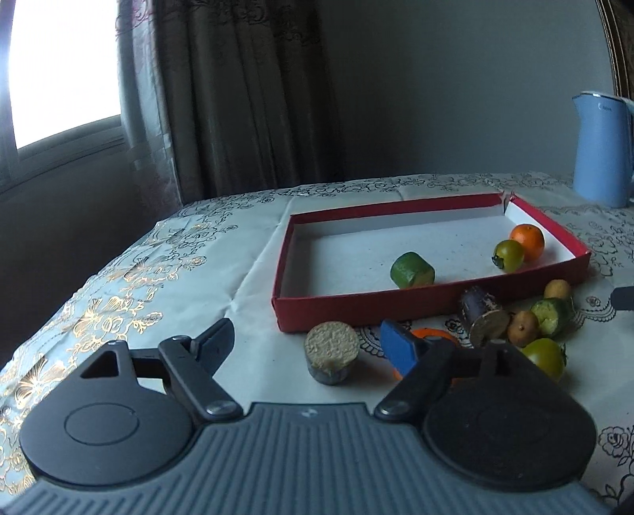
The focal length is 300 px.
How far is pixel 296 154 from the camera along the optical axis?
1.095 metres

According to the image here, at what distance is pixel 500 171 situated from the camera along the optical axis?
97.8cm

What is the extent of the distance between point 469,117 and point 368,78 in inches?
17.98

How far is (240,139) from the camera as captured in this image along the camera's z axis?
807 millimetres

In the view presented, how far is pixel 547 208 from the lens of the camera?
37.0cm

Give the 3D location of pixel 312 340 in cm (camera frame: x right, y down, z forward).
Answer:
(0.2, 5.5, 18.0)

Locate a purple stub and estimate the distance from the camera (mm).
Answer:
(483, 314), 172 mm

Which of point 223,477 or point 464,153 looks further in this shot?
point 464,153

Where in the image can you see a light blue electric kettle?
(602, 149)

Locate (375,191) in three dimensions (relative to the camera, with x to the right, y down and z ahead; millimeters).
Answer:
(123, -112, 536)

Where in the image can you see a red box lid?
[341, 312]

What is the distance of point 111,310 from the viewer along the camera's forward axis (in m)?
0.290

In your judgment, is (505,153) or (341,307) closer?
(341,307)

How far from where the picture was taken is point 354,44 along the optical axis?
3.418ft

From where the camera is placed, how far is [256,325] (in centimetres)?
24.5

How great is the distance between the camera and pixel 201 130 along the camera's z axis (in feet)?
2.277

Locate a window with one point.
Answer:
(60, 67)

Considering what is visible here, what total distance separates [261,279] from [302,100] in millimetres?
1007

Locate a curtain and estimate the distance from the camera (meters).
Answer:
[238,96], 0.770 meters

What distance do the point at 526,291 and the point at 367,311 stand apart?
14.3 cm

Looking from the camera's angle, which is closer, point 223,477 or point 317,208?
point 223,477

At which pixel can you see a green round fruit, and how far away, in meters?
(508, 256), 0.236 meters

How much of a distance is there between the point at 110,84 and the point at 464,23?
49.97 inches
